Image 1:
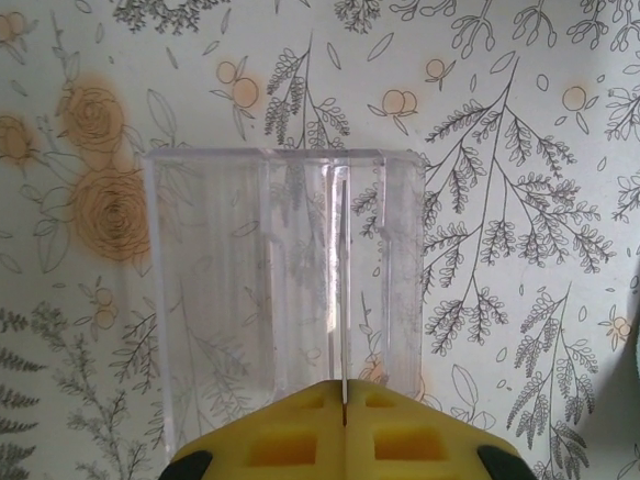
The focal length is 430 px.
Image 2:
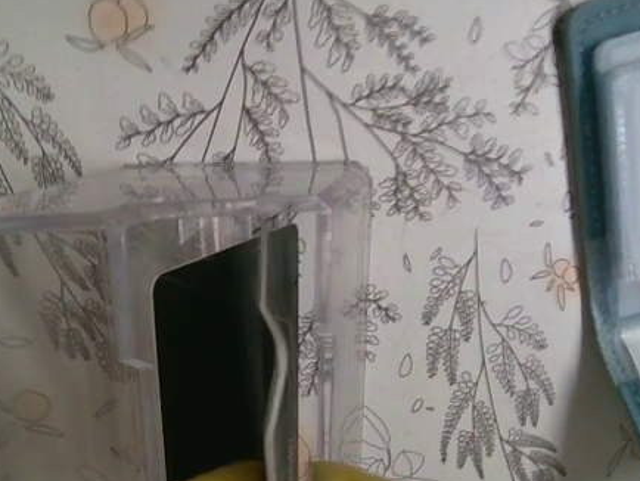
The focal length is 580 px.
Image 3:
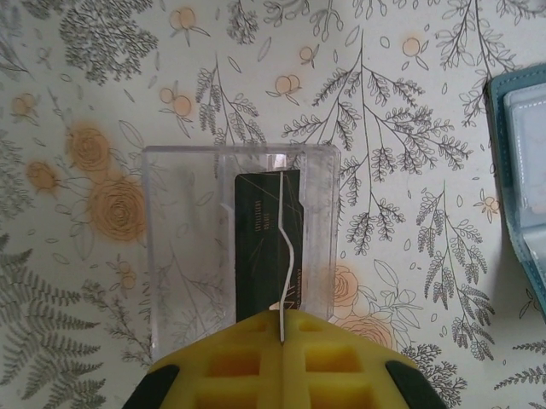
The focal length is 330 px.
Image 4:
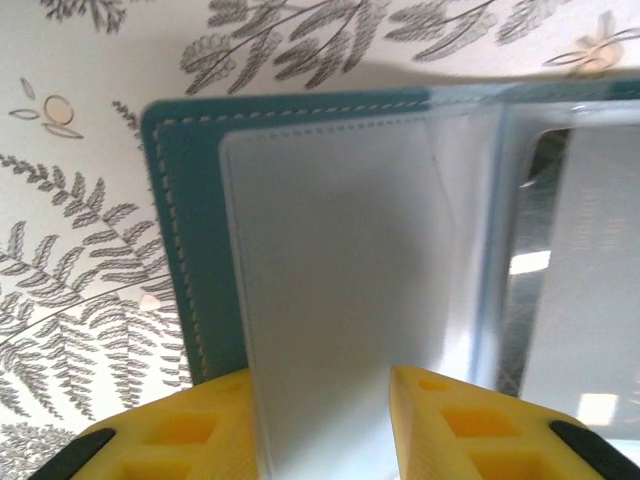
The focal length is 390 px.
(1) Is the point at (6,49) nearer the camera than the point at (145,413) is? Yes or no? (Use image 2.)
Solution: Yes
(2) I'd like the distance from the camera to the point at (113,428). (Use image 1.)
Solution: 205 mm
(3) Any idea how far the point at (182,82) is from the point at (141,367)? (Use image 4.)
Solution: 93 mm
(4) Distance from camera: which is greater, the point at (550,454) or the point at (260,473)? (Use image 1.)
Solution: The point at (550,454)
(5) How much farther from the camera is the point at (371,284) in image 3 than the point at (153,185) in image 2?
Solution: 62 mm
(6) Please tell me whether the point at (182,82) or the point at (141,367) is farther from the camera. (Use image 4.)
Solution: The point at (141,367)
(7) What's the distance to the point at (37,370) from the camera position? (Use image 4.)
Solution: 134 mm
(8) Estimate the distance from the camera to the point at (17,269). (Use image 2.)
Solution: 138 mm
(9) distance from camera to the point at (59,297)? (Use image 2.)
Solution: 141 mm
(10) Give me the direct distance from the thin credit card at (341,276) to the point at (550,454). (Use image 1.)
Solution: 122 mm
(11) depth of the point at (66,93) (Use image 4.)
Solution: 97 mm
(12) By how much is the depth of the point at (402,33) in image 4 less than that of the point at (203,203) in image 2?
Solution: 51 mm
